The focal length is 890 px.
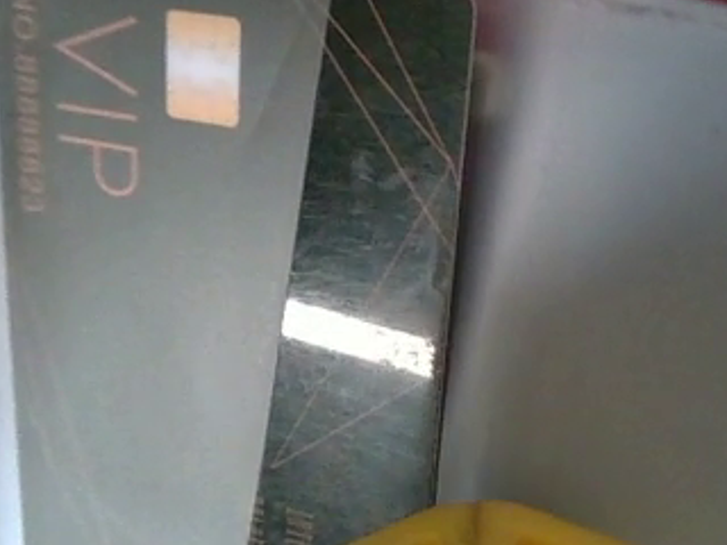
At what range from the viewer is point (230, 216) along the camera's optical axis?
0.097m

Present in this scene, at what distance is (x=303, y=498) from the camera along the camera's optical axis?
0.102 meters

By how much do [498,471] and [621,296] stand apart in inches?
0.96

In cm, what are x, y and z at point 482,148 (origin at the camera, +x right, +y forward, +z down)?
(1.2, 8.7, -1.2)

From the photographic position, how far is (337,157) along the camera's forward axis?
89mm

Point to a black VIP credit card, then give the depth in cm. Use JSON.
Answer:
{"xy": [369, 323], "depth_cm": 9.3}

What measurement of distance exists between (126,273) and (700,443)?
6.6 centimetres

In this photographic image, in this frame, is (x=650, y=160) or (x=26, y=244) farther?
(x=26, y=244)

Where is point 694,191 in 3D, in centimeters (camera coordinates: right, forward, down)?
(3.1, 8.1, -0.8)

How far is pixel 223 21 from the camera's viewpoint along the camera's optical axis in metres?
0.091

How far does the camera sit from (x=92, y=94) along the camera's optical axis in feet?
0.327

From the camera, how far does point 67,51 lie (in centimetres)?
9.9

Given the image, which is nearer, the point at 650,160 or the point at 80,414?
the point at 650,160

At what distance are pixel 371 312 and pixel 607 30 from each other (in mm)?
37

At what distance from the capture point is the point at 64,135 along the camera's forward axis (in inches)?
4.05

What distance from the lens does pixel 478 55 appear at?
84 mm

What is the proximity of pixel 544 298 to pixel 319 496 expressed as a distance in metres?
0.034
